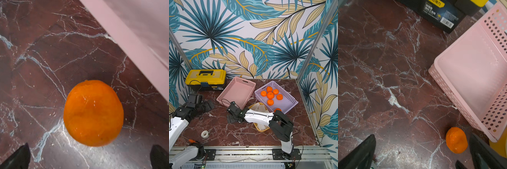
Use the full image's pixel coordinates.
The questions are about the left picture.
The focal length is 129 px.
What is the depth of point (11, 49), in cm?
19.9
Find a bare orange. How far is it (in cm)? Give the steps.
Pixel: (94, 113)
Edge pixels: (63, 113), (124, 113)
Apparent size = 124 - 63 = 61 px
Actual size ≈ 6.1 cm
Distance from the camera = focal length · actual size / apparent size = 129 · 6.1 / 61 = 12.9 cm
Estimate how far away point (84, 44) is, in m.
0.17
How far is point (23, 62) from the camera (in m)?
0.19
